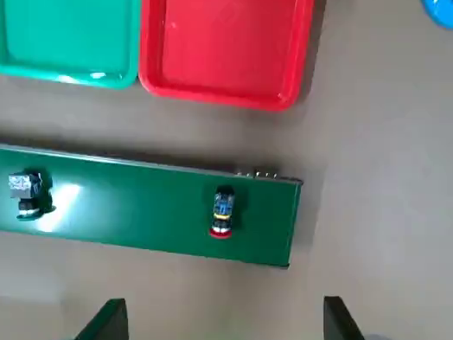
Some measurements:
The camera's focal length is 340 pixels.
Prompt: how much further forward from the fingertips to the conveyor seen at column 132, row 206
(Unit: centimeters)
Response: 40.7 cm

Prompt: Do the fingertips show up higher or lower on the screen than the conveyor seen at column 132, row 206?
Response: Lower

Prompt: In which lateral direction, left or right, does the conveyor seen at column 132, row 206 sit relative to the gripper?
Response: Left

